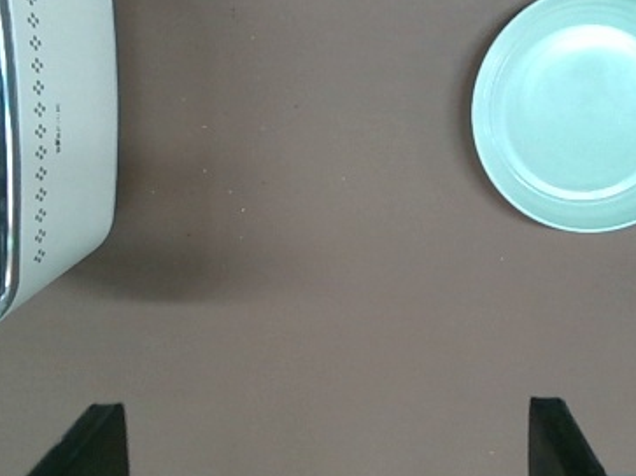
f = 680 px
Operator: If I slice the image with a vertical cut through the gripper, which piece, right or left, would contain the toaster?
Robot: left
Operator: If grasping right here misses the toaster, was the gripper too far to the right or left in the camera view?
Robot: right
